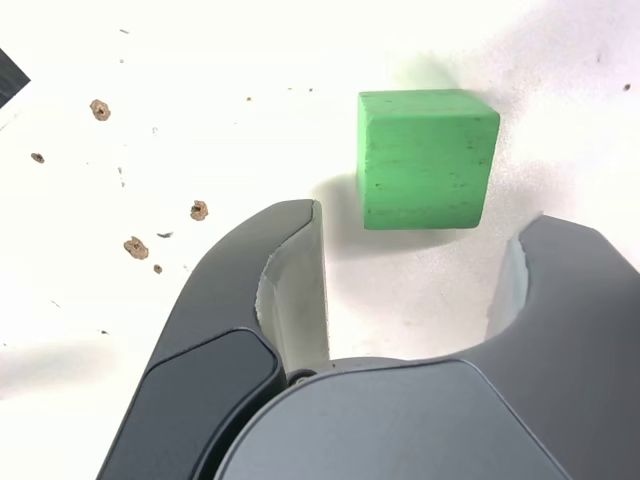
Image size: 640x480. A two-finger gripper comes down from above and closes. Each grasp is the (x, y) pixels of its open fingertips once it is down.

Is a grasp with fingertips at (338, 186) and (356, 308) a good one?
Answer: No

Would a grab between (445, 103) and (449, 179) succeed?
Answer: No

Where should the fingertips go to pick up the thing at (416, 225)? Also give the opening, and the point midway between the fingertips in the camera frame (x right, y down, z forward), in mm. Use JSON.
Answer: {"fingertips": [[388, 242], [443, 17]], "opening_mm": 87, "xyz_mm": [37, -36, 150]}

